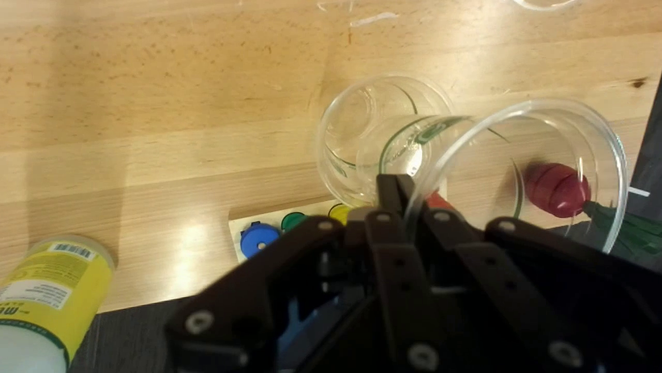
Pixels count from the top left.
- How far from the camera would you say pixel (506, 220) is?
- roughly 0.123 m
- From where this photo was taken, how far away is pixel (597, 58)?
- roughly 0.371 m
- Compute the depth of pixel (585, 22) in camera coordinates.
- roughly 0.353 m
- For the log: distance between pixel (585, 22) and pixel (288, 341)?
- roughly 0.406 m
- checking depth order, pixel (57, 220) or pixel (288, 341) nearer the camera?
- pixel (288, 341)
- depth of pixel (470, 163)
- roughly 0.388 m
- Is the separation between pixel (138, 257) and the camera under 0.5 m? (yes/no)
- yes
